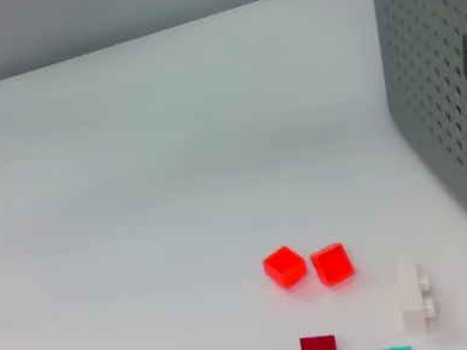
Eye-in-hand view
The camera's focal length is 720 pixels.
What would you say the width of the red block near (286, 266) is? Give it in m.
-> 0.018 m
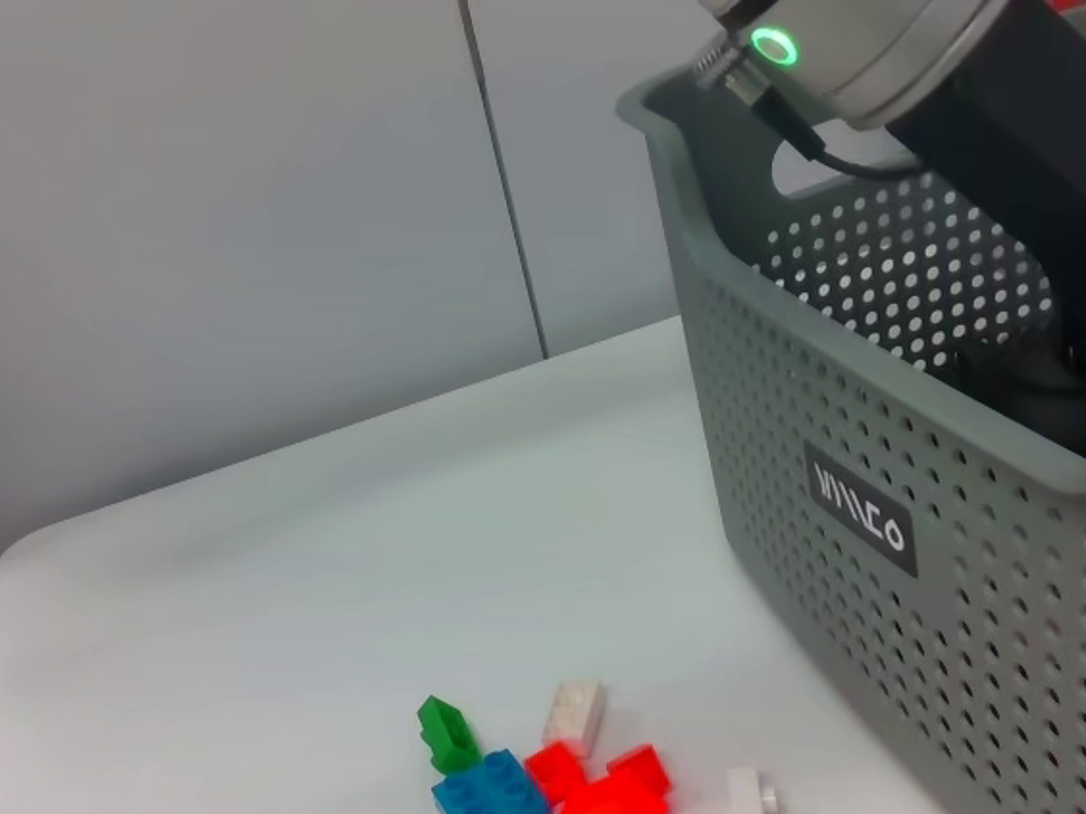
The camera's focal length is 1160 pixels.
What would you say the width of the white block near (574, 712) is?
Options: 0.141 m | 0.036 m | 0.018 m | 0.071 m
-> 0.018 m
